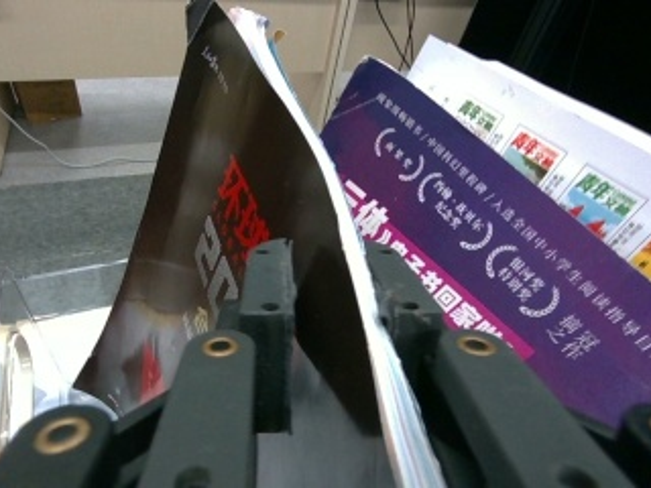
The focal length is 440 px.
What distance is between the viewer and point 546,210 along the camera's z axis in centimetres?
16.0

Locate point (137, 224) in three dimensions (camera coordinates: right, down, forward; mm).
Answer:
(-592, -61, 1331)

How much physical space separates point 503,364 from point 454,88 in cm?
18.7

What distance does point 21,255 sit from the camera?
1158 mm

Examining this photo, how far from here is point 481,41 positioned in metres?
1.350

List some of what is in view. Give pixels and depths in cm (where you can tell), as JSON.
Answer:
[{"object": "purple-covered book", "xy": [505, 265], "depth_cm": 16.6}, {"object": "dark magazine", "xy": [241, 224], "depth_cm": 15.3}, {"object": "clear acrylic rack", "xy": [17, 326]}]

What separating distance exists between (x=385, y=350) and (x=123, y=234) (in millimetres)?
1368

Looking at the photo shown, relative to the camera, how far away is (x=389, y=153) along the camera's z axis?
8.12 inches

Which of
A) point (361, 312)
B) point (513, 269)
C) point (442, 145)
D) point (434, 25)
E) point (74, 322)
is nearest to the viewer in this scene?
point (361, 312)

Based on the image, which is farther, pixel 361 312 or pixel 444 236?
pixel 444 236

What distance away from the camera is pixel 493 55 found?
138.1 centimetres

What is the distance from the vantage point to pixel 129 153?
62.03 inches

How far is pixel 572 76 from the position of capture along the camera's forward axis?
1.309 m

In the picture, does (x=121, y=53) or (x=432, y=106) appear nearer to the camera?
(x=432, y=106)

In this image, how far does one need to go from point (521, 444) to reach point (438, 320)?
26 mm

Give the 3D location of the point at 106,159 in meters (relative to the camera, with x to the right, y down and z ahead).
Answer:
(-0.794, -0.307, 1.524)

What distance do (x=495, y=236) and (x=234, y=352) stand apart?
0.130 m

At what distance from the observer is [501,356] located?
0.069 m
